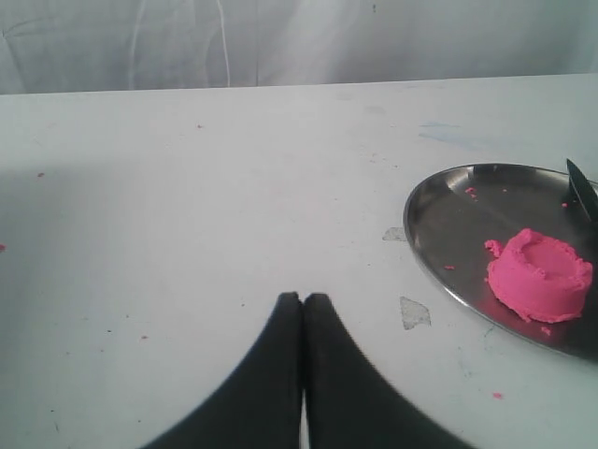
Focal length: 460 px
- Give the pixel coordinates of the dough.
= [540, 277]
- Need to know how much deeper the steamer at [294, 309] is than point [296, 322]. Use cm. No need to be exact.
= no steamer in view
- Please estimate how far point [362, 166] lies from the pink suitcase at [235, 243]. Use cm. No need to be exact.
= not in this picture
